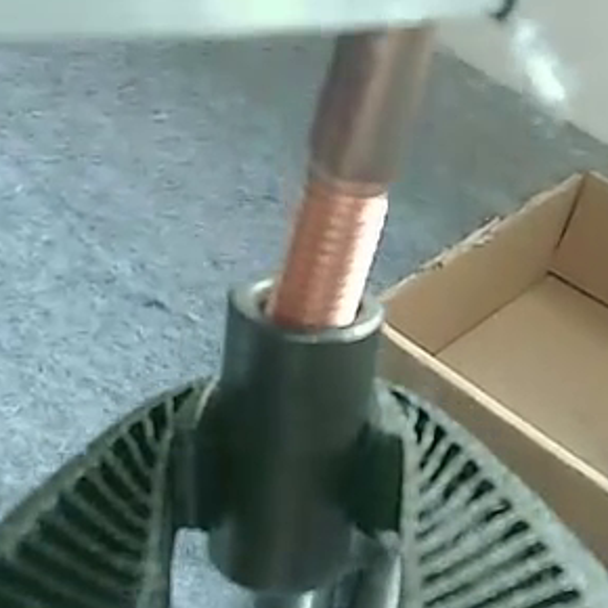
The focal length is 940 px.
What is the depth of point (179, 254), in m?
0.373
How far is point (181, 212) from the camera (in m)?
0.398
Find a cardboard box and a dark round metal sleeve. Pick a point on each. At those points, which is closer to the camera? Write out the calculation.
Cardboard box: at (565, 326), depth ≈ 37.8 cm
Dark round metal sleeve: at (290, 403), depth ≈ 10.3 cm
Compare the depths: 10.3 < 37.8
Closer: dark round metal sleeve
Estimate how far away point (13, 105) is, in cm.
44.6
